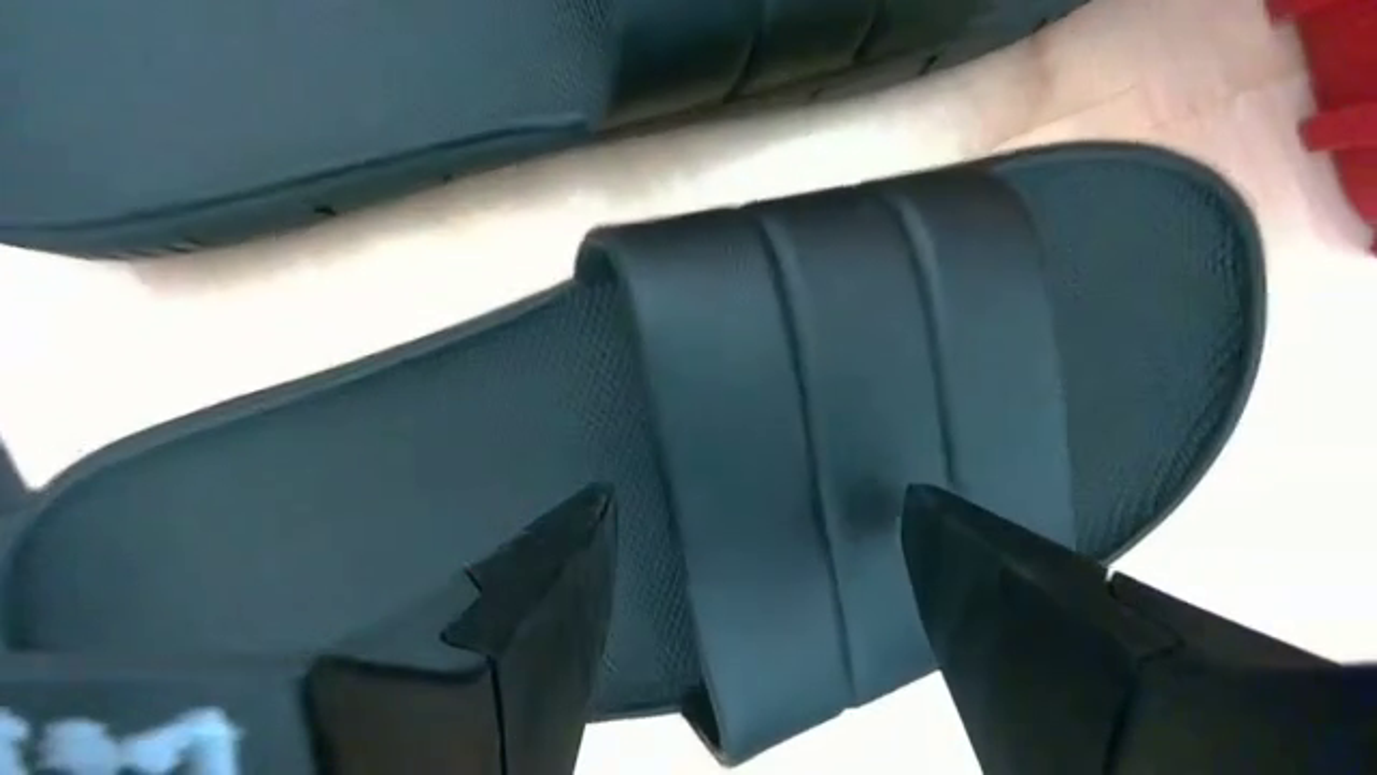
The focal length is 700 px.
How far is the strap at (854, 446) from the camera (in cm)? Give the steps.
Physical span ≈ 8.8 cm
Edges: (794, 198), (911, 679)
Span in the image = √((911 − 794)² + (679 − 198)²) = 495 px
Depth = focal length × physical span ÷ span in the image = 700 × 8.8 ÷ 495 = 12.4 cm
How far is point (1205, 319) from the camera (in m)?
0.15
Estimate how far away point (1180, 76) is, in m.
0.16
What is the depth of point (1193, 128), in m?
0.17
